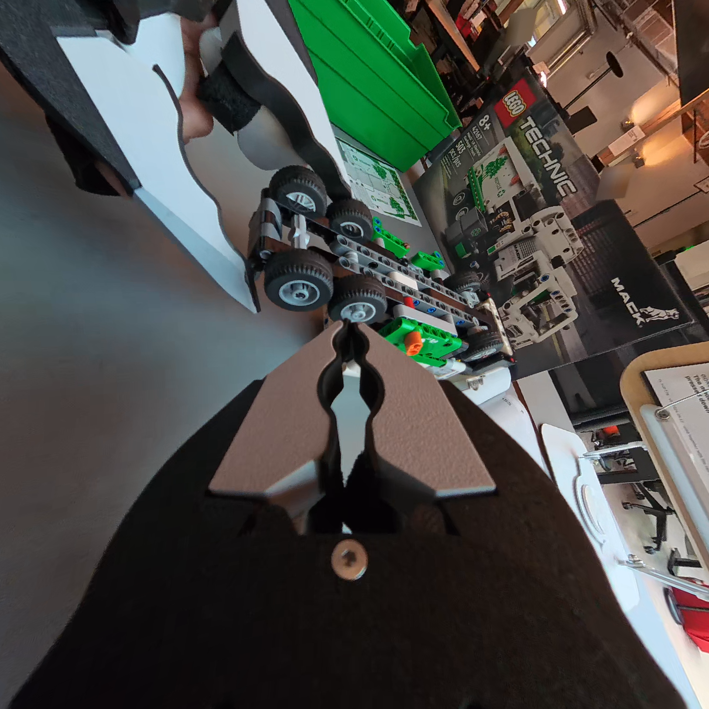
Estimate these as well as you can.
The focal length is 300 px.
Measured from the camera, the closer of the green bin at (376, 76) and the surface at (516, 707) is the surface at (516, 707).
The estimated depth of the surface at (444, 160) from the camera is 17.8 inches.
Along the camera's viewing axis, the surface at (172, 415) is 6.1 inches out.
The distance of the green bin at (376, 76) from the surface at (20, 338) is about 17.0 inches.
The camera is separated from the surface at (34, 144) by 6.5 inches.
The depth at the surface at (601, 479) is 64.6 inches.
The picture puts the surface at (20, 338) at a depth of 5.1 inches.
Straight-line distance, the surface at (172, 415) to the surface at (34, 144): 6.6 inches.
